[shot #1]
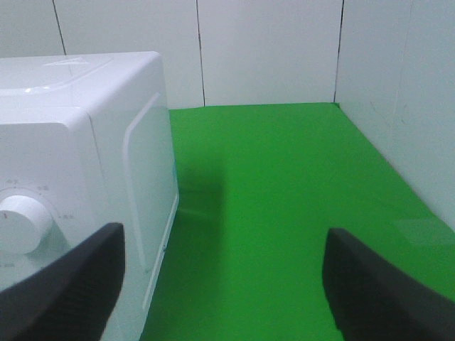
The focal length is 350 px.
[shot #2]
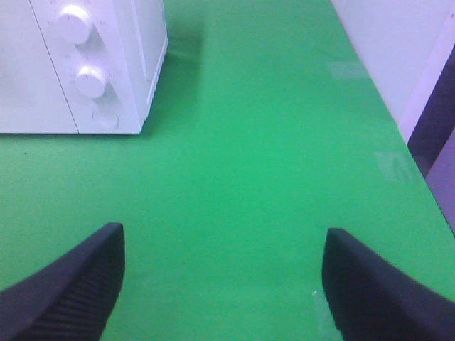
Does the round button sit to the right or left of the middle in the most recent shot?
Left
